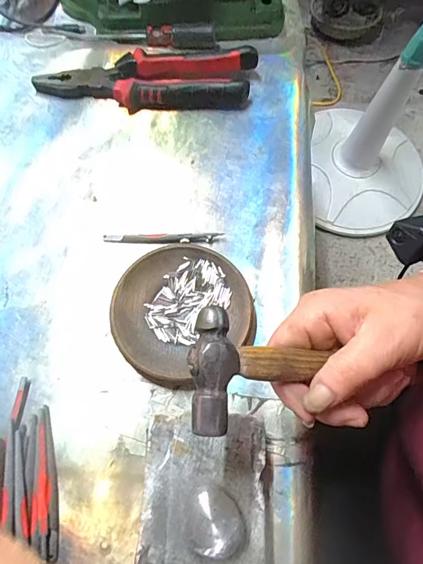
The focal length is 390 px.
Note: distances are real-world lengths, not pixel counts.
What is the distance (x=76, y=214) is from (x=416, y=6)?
146.6cm

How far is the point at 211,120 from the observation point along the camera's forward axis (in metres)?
0.405

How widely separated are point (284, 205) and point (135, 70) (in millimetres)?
212

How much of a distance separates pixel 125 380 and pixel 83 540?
113mm

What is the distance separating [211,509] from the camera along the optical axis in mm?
234

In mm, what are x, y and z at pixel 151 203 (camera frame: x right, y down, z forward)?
(-56, -73, 369)

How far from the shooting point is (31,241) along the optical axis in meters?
0.358

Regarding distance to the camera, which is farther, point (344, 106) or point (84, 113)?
point (344, 106)

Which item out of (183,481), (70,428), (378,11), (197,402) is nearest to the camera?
(197,402)

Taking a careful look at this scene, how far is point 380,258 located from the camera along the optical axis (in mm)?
948

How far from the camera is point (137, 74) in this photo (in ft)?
1.348

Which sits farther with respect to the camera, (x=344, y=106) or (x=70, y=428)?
(x=344, y=106)

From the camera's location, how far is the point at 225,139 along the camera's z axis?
0.397 meters

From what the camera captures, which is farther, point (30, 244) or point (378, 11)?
point (378, 11)

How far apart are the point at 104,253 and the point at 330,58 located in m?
1.128

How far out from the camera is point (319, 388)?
0.216 m

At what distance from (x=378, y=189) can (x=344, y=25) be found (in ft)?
1.913

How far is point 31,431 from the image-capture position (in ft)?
0.973

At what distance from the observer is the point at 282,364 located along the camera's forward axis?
218 millimetres

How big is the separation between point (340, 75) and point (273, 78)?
2.967ft

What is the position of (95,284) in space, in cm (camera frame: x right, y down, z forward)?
(-10.1, 0.2, 34.2)

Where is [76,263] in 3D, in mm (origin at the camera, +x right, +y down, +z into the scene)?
(-119, -16, 349)

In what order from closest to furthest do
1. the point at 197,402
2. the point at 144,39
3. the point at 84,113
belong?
the point at 197,402 < the point at 84,113 < the point at 144,39
